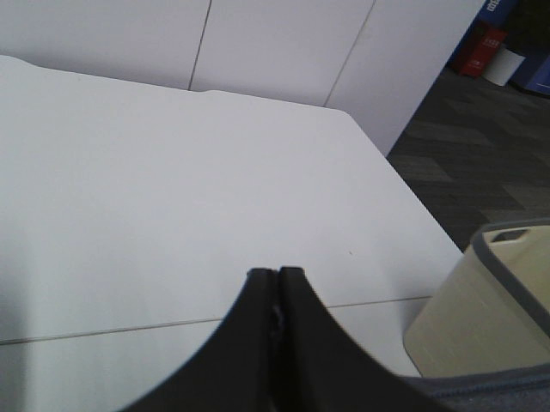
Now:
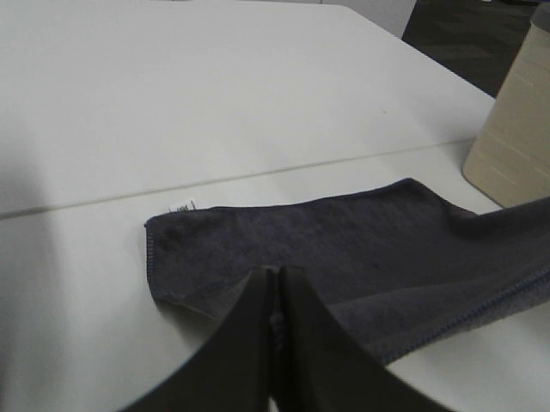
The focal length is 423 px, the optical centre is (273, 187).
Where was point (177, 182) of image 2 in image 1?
[145, 321]
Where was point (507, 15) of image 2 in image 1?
[517, 104]
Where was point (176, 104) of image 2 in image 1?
[165, 225]
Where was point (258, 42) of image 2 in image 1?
[256, 154]
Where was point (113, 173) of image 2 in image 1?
[91, 305]
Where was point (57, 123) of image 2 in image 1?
[55, 238]
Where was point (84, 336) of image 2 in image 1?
out of view
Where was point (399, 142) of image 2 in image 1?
[355, 293]
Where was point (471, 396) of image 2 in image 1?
out of view
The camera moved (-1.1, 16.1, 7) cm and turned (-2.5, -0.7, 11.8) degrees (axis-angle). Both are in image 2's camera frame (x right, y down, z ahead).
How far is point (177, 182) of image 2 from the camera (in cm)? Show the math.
Same point in image 1: (145, 321)
Lens distortion: small
With the camera's turn undone = (145, 321) rotated by (2.5, 0.7, -11.8) degrees = (180, 323)
Shift in y = 323 − 182 = 141 px
Pixels from centre = 323 − 187 = 136 px
Depth = (focal length × move down − pixels from centre × move ahead) / shift = (423 × 16.1 − 136 × 7) / 141 = (6810.3 − 952) / 141 = 5858.3 / 141 = 41.5 cm
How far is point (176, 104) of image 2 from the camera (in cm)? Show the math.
Same point in image 1: (165, 225)
Lens distortion: small
With the camera's turn undone = (165, 225) rotated by (2.5, 0.7, -11.8) degrees = (179, 227)
Shift in y = 227 − 104 = 123 px
Pixels from centre = 227 − 187 = 40 px
Depth = (focal length × move down − pixels from centre × move ahead) / shift = (423 × 16.1 − 40 × 7) / 123 = (6810.3 − 280) / 123 = 6530.3 / 123 = 53.1 cm
